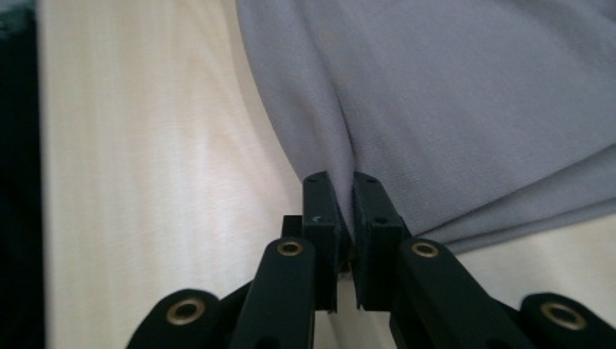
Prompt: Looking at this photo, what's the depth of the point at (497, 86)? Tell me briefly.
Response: 126 millimeters, roughly.

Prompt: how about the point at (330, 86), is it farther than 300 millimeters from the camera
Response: no

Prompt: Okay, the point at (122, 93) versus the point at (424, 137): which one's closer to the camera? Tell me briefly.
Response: The point at (424, 137), I think.

